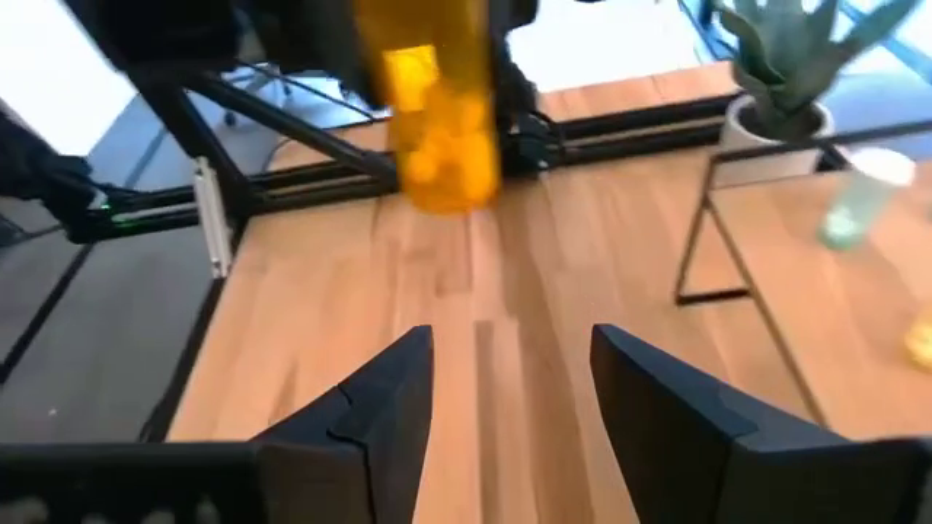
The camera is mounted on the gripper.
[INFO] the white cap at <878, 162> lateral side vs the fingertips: Right.
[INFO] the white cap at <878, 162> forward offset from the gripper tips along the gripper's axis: 7 in.
